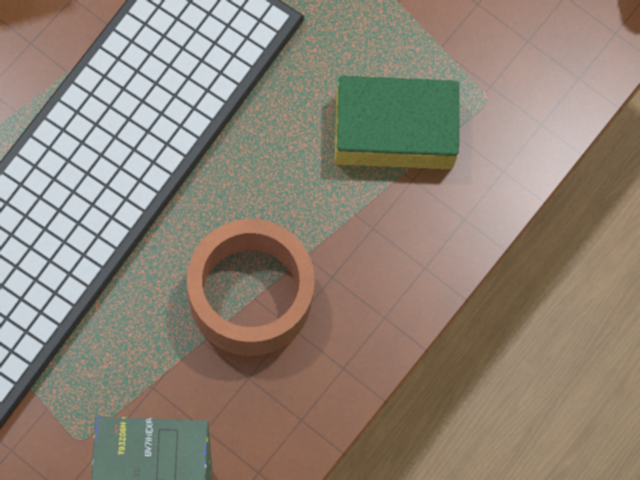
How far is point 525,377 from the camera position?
2.087 m

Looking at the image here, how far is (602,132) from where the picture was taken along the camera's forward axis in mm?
1464

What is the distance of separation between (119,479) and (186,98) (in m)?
0.391

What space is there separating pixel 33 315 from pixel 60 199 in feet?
0.320

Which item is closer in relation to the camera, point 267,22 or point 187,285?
point 187,285

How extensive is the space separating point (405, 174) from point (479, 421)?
0.691 meters

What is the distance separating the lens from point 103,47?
56.93 inches

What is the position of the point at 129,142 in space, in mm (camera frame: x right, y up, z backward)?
(-154, 79, -1422)

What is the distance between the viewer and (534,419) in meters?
2.072

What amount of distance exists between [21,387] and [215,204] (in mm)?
215

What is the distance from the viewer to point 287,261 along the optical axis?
140.0 cm

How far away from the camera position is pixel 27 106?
1.445 metres

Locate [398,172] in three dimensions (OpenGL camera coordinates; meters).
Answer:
(0.065, 0.056, -1.443)

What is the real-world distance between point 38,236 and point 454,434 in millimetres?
801

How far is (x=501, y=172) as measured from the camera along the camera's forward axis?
4.749 feet

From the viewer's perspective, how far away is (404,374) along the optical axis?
4.574ft

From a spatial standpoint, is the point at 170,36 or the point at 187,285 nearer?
the point at 187,285

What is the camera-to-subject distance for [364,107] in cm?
141.7

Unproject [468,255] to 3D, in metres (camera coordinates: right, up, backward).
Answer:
(0.121, -0.013, -1.425)

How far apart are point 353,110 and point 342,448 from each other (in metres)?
0.271
